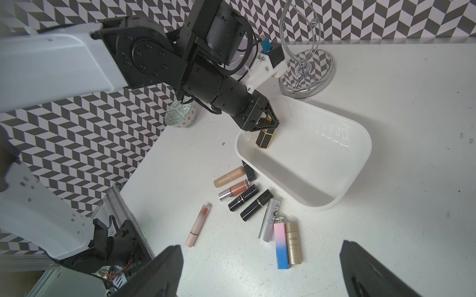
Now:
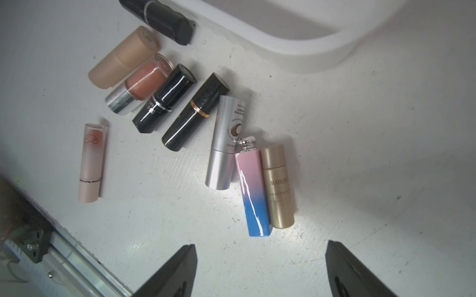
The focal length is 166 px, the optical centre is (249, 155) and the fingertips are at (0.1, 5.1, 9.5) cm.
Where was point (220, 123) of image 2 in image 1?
[268, 209]
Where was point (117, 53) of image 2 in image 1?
[229, 174]
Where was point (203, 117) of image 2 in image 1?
[261, 206]
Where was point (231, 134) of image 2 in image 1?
[273, 214]
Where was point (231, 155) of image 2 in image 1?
[272, 224]
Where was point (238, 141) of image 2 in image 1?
[275, 218]
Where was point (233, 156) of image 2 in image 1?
[273, 225]
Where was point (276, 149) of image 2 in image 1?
[292, 223]
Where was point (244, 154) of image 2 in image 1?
[278, 224]
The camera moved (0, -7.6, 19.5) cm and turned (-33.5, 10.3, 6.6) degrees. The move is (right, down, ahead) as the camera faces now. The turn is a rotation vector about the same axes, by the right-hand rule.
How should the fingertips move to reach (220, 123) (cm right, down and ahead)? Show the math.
In image 1: (268, 209)
Lens distortion: small
Without the rotation = (268, 209) rotated by (33.5, -10.3, -6.6) degrees = (237, 108)
Disparity in x = 237 - 220 = 17 px
Pixels from centre = 237 - 249 = -12 px
Depth = (focal length * move right - pixels from centre * move ahead) / disparity = (166 * 0 - (-12) * 19.5) / 17 = (0 - (-234)) / 17 = 234 / 17 = 13.8 cm
Right of the camera: about -2.5 cm
Down from the camera: about -2.5 cm
From the fingertips = (right, down, depth) - fingertips = (-2.5, -2.5, 13.8) - (0.1, 5.1, 9.5) = (-2.6, -7.6, 4.3) cm
Between the fingers? no
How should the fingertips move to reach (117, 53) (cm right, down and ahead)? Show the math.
In image 1: (229, 174)
Lens distortion: small
Without the rotation = (229, 174) rotated by (33.5, -10.3, -6.6) degrees = (189, 74)
Disparity in x = 189 - 117 = 72 px
Pixels from centre = 189 - 249 = -60 px
Depth = (focal length * move right - pixels from centre * move ahead) / disparity = (166 * 0 - (-60) * 19.5) / 72 = (0 - (-1170)) / 72 = 1170 / 72 = 16.2 cm
Right of the camera: about -13.0 cm
Down from the camera: about -9.3 cm
From the fingertips = (right, down, depth) - fingertips = (-13.0, -9.3, 16.2) - (0.1, 5.1, 9.5) = (-13.1, -14.4, 6.7) cm
Between the fingers? no
